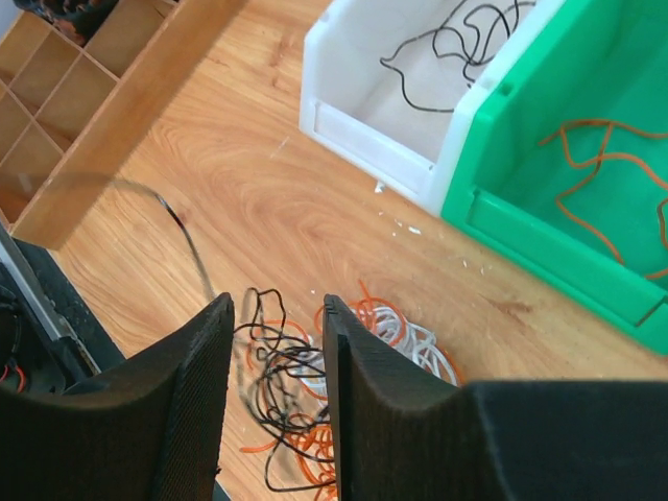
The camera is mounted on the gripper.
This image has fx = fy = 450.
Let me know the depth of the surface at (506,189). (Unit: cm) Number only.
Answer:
27.6
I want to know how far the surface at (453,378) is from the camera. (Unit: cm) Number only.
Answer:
24.7
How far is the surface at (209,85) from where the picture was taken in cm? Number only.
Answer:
40.9
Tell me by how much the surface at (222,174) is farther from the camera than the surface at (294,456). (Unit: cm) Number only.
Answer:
9.1
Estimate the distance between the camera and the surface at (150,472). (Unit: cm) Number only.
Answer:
6.5
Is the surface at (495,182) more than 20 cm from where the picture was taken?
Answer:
yes
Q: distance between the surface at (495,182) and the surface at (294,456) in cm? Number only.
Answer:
20.4
